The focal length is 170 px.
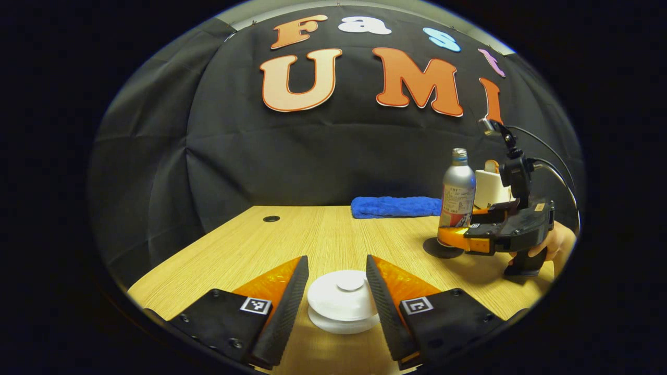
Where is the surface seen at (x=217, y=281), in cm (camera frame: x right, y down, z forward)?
(-18.6, 16.7, 17.4)

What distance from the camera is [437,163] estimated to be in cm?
49.5

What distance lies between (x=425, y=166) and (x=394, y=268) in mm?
504

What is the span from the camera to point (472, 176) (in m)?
0.20

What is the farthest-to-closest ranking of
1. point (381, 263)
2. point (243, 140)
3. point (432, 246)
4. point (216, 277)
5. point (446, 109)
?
point (243, 140) > point (446, 109) > point (432, 246) > point (216, 277) > point (381, 263)

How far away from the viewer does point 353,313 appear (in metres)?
0.10

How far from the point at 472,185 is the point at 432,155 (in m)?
0.34

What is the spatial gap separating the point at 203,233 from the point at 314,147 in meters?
0.62

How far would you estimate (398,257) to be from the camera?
0.27 meters

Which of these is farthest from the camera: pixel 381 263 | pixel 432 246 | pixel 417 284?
pixel 432 246

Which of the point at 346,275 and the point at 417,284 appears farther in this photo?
the point at 346,275

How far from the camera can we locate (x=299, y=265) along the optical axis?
124 millimetres

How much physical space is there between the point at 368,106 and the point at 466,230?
18.77 inches

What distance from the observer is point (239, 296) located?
64 millimetres

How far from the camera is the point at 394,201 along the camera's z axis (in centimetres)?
51.4

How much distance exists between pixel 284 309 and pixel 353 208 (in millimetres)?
465

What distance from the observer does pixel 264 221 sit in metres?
0.47

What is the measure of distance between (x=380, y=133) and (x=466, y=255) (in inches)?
17.94

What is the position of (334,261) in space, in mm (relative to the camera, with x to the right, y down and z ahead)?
(1, 148, 275)

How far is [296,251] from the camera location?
30.9 cm

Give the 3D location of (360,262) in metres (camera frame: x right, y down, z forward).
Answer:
(0.047, 0.147, 0.264)

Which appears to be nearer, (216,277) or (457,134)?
(216,277)

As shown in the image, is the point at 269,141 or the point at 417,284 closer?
the point at 417,284
